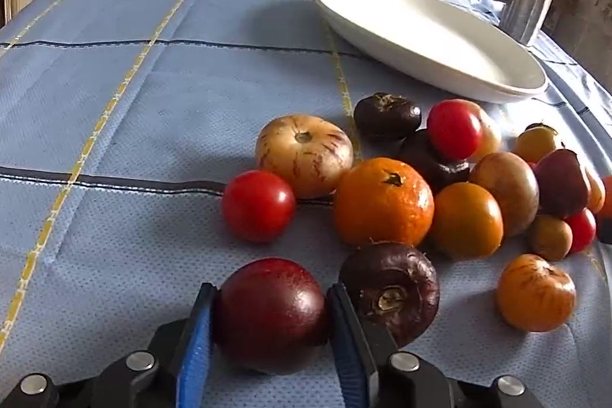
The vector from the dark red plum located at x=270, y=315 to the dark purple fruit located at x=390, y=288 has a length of five centimetres.
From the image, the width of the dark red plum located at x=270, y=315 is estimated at three centimetres.
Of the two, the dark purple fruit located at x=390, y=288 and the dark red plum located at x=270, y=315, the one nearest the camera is the dark red plum.
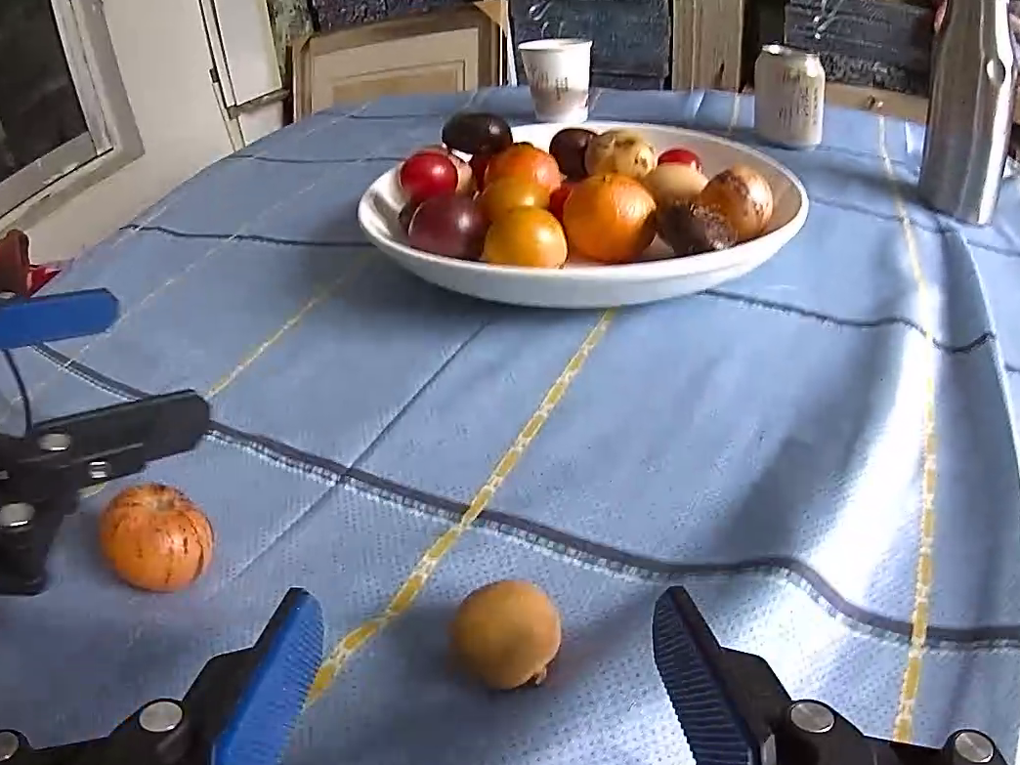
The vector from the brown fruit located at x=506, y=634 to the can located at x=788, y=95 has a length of fifty-one centimetres.
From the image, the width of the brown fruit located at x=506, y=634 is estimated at three centimetres.
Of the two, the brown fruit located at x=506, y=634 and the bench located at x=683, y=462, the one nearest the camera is the brown fruit.
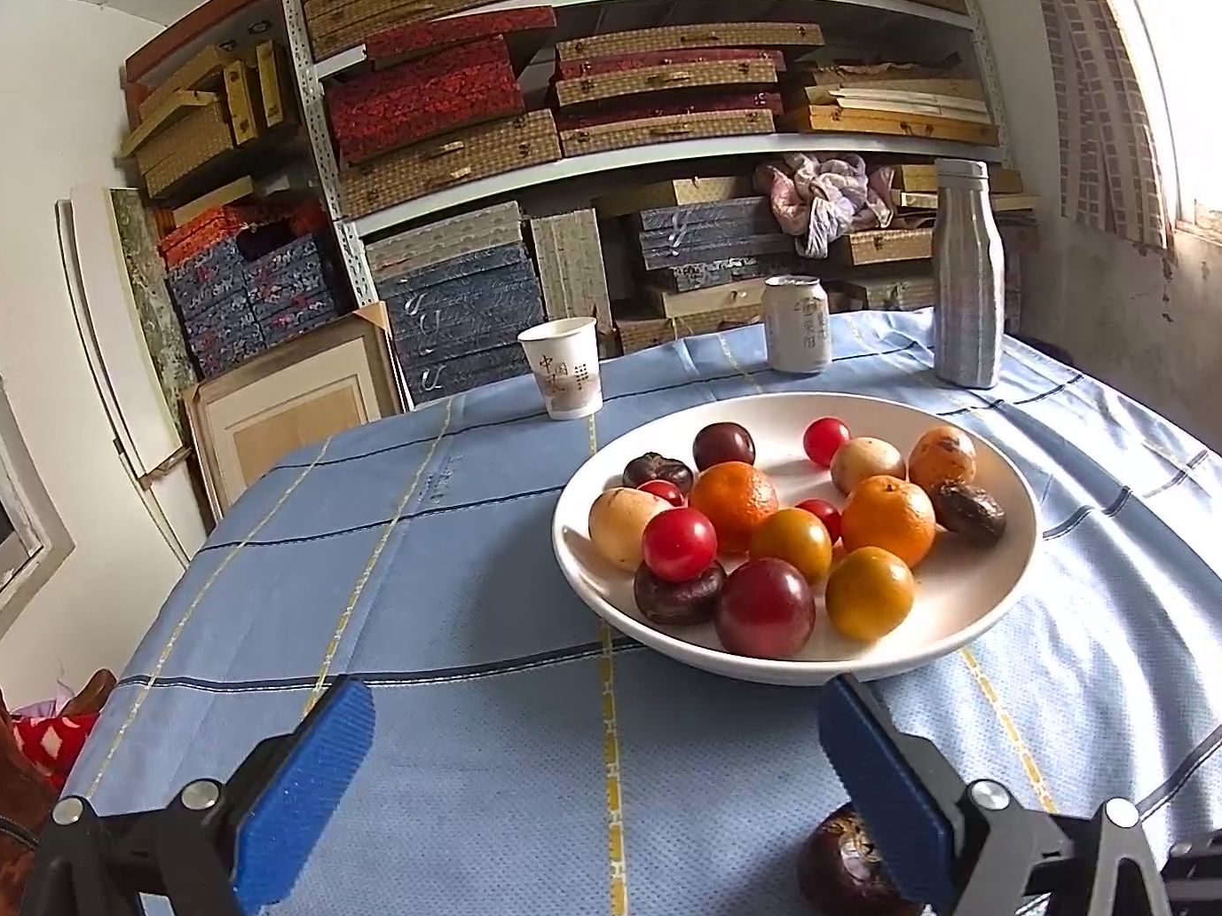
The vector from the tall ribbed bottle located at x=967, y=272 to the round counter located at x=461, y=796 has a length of fifty-three centimetres.
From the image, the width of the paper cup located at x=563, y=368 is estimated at six centimetres.
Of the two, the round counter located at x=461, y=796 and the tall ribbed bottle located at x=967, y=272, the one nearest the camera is the round counter.
